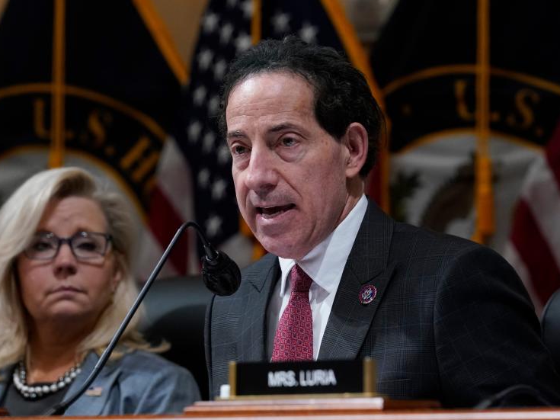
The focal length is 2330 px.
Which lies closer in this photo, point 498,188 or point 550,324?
point 550,324

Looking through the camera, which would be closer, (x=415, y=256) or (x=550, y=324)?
(x=415, y=256)

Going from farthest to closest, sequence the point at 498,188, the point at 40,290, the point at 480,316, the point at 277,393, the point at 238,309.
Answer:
the point at 498,188, the point at 40,290, the point at 238,309, the point at 480,316, the point at 277,393

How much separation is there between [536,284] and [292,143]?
403cm

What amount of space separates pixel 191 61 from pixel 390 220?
4.87 meters

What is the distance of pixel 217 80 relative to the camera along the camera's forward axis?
32.3ft

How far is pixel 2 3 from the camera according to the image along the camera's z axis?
11322 millimetres

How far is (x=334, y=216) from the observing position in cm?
511

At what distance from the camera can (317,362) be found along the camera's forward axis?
10.5 feet

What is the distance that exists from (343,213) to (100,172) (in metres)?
5.47

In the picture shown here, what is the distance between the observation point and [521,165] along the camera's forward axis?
9476 mm

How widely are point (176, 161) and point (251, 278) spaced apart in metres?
4.43

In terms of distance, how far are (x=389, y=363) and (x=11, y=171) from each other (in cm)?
615

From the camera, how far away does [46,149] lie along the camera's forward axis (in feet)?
34.8

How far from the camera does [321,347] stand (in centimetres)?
474

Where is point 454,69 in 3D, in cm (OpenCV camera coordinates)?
(70, -57, 940)

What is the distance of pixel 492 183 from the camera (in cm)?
955

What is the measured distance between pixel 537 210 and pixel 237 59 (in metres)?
3.76

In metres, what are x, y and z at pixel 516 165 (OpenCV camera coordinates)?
(0.96, -0.18, 9.48)

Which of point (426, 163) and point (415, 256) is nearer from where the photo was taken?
point (415, 256)

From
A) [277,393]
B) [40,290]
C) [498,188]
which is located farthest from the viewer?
[498,188]

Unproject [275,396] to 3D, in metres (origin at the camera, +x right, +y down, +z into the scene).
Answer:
(-0.01, 0.26, 3.21)

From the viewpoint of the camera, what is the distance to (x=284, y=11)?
9678mm
